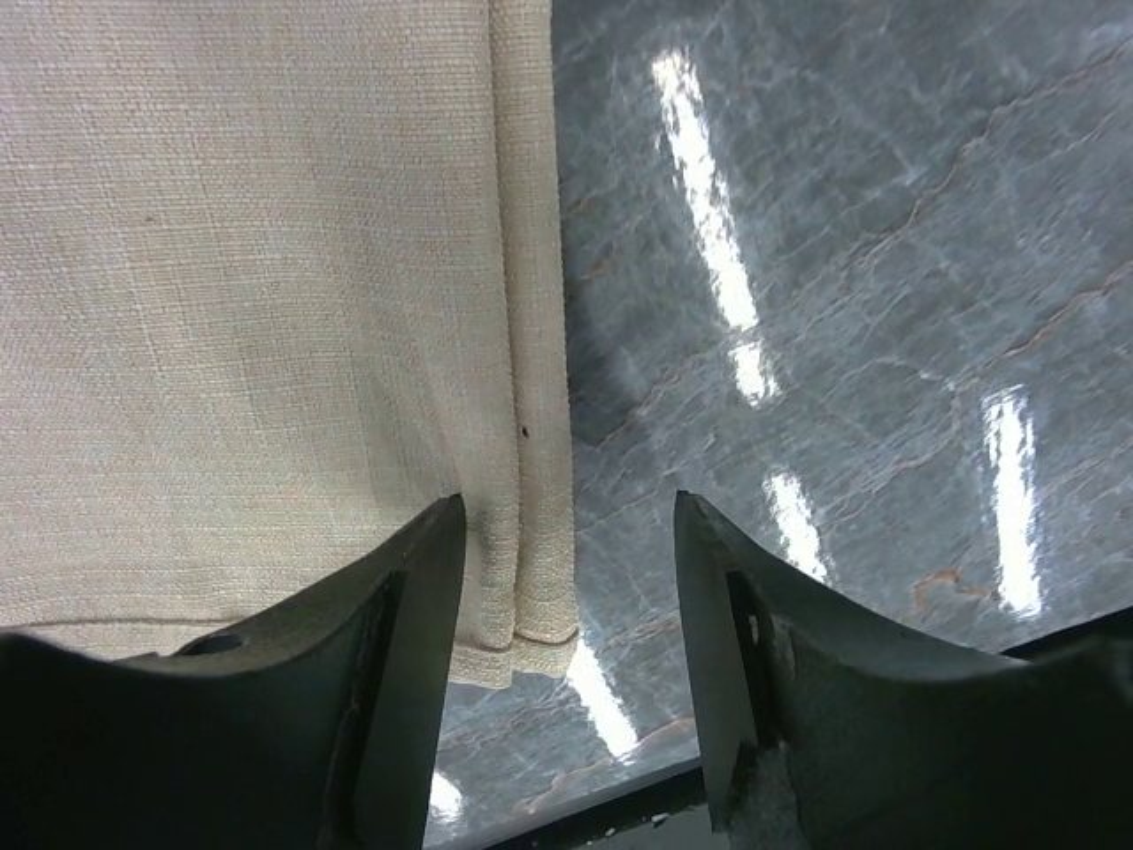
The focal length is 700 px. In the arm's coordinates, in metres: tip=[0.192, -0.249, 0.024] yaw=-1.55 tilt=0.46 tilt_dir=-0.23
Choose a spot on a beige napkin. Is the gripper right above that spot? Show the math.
Beige napkin: pixel (280, 284)
Where the gripper would land: (563, 491)
Gap right in the picture ≈ -0.055 m
Gap up in the picture ≈ 0.048 m
Picture right, in the arm's axes = (cos(yaw), sin(yaw)) = (cos(-1.55), sin(-1.55)) = (0.021, -1.000)
Picture up, in the arm's axes = (-sin(yaw), cos(yaw)) = (1.000, 0.021)
Move = gap right * picture right + gap up * picture up = -0.055 * (0.021, -1.000) + 0.048 * (1.000, 0.021) = (0.047, 0.056) m
Target = tip + move = (0.192, -0.249) + (0.047, 0.056) = (0.239, -0.193) m
Length of the move = sqrt(0.047^2 + 0.056^2) = 0.073 m
Lined up (within 0.02 m)? 0.073 >= 0.02, so no
